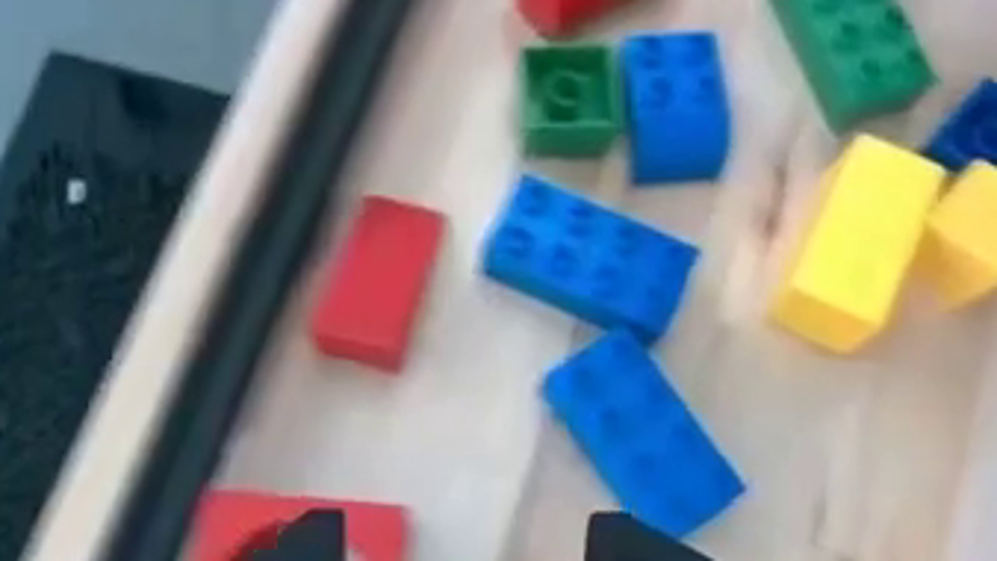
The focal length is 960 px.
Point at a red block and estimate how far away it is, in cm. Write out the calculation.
Position in the image: (379, 284)
Endpoints: (328, 265), (423, 297)
Span in pixels = √((423 − 328)² + (297 − 265)²) = 100 px
Real span ≈ 3.3 cm
Depth = focal length × real span / span in pixels = 960 × 3.3 / 100 = 31.7 cm
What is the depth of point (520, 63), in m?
0.322
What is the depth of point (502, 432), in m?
0.313
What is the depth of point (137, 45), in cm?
135.8
